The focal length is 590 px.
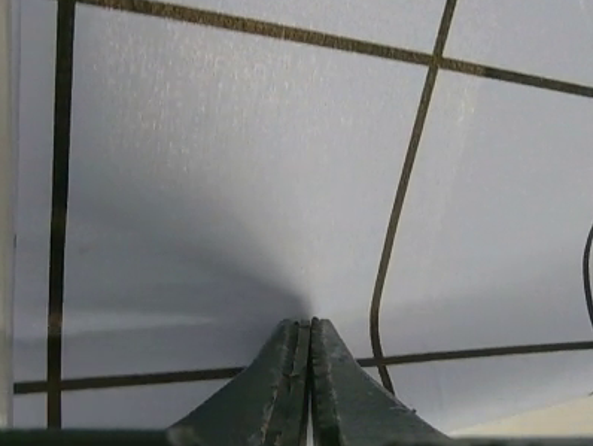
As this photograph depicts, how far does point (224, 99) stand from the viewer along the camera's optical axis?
129 mm

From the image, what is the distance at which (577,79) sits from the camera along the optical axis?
0.556ft

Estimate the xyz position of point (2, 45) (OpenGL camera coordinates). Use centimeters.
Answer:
(-5.2, 3.1, -10.6)

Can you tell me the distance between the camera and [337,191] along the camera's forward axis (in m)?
0.150

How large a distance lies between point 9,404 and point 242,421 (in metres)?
0.079

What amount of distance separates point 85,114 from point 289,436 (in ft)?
0.254

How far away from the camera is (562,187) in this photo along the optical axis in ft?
0.606

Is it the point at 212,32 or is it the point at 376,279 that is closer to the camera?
the point at 212,32

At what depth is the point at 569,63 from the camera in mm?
166

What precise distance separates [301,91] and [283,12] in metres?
0.017

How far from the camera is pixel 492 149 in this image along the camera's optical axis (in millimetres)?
167

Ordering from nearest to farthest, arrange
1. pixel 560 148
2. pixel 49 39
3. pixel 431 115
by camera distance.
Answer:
1. pixel 49 39
2. pixel 431 115
3. pixel 560 148

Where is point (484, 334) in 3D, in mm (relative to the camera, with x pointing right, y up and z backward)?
(64, -38, -194)

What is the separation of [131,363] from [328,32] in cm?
9.1

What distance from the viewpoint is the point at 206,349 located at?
14.9cm

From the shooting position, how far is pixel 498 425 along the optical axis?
22.4 centimetres

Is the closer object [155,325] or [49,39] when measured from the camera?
[49,39]

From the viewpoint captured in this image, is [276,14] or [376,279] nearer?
[276,14]

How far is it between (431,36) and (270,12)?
0.043 meters

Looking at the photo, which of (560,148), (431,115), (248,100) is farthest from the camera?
(560,148)

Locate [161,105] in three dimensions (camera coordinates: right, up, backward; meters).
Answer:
(-0.028, 0.024, -0.124)

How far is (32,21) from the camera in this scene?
0.355ft

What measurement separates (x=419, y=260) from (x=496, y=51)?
0.060 metres
